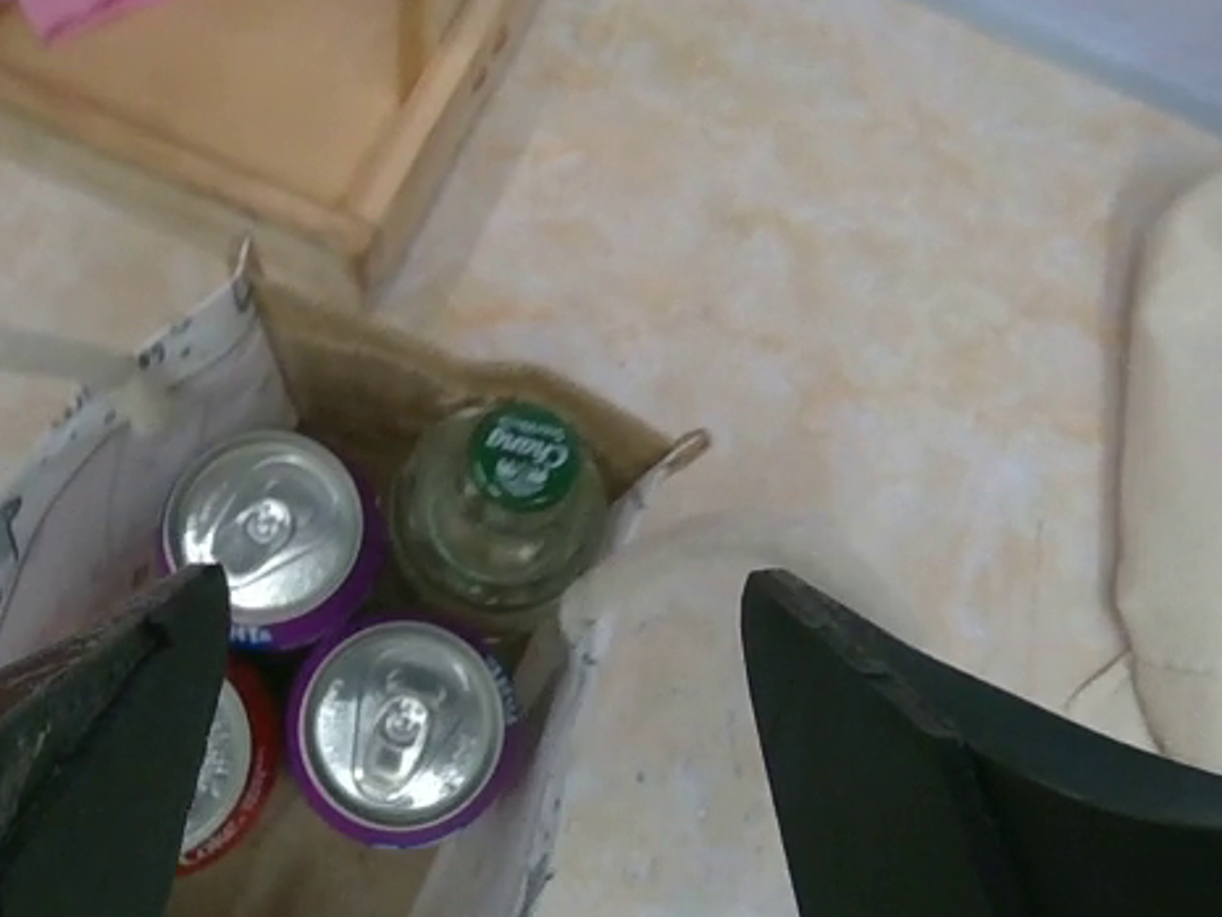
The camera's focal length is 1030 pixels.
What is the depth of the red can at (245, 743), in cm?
26.4
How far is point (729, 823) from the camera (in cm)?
38.8
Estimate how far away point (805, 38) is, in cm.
49.6
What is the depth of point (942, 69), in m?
0.50
